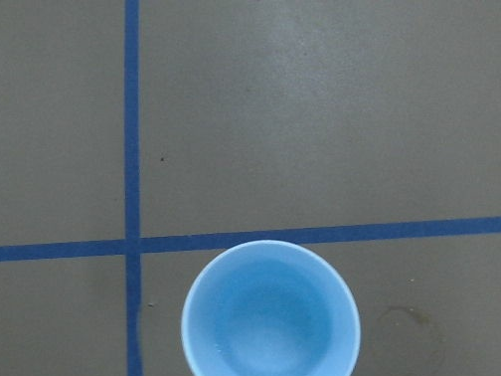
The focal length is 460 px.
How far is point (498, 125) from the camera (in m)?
0.290
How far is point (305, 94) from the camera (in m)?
0.305
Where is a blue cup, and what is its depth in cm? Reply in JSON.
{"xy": [269, 323], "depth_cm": 27.3}
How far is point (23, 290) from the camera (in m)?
0.296
